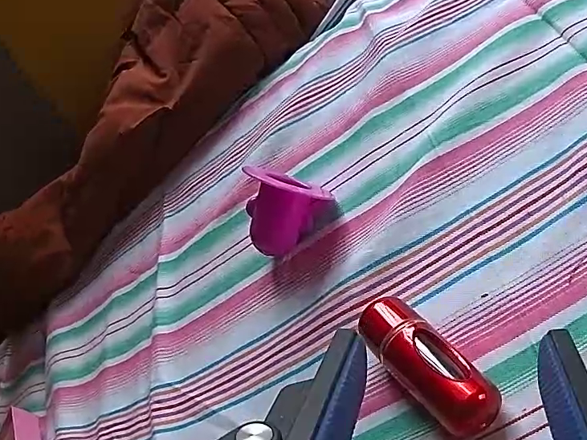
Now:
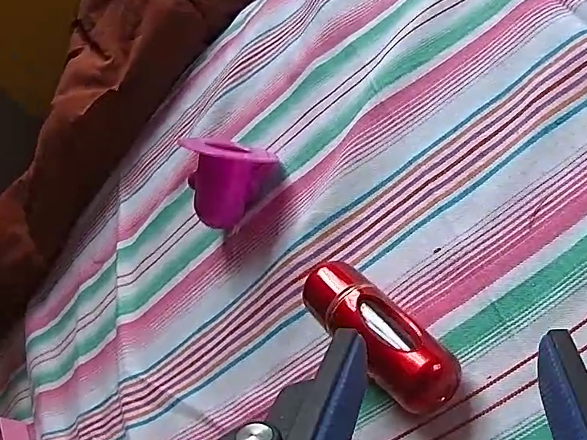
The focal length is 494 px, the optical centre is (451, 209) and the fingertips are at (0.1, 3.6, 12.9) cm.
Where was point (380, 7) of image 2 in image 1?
[438, 66]
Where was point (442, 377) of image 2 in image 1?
[485, 406]
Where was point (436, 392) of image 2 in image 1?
[478, 418]
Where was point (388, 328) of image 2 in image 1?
[436, 359]
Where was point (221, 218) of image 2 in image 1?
[276, 246]
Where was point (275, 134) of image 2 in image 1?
[331, 173]
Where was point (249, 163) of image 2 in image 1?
[307, 198]
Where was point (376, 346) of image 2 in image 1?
[426, 374]
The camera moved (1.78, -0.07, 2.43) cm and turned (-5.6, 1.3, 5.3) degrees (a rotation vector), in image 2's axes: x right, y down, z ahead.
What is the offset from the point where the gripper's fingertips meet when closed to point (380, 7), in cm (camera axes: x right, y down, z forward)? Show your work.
In image 1: (438, 66)
Lens distortion: too large to triangulate
Depth by eye: about 27.8 cm
Right of the camera: about -4.3 cm
Down from the camera: about -12.2 cm
Offset = (right, down, depth) - fingertips = (-4.3, -12.2, 27.8) - (0.1, 3.6, 12.9) = (-4.4, -15.8, 14.9) cm
Between the fingers? no
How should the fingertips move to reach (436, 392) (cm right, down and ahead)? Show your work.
In image 1: (478, 418)
Lens distortion: too large to triangulate
Depth by eye: about 15.2 cm
Right of the camera: about -0.5 cm
Down from the camera: about 5.9 cm
Offset = (right, down, depth) - fingertips = (-0.5, 5.9, 15.2) - (0.1, 3.6, 12.9) = (-0.6, 2.3, 2.3) cm
Between the fingers? no
